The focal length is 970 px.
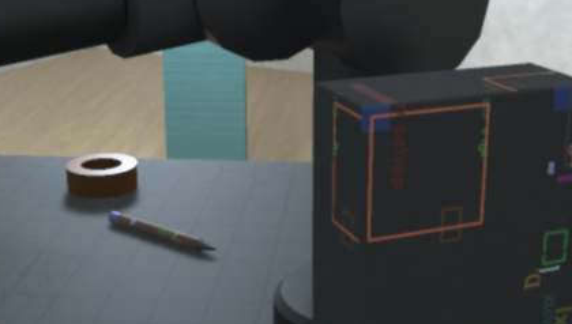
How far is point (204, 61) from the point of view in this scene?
2314mm

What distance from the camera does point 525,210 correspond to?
358 mm

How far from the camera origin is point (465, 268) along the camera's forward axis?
35.6 centimetres

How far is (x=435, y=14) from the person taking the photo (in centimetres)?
42.5

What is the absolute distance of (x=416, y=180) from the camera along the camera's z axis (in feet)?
1.105

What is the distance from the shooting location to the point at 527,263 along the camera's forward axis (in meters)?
0.366

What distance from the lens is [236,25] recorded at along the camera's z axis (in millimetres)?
441
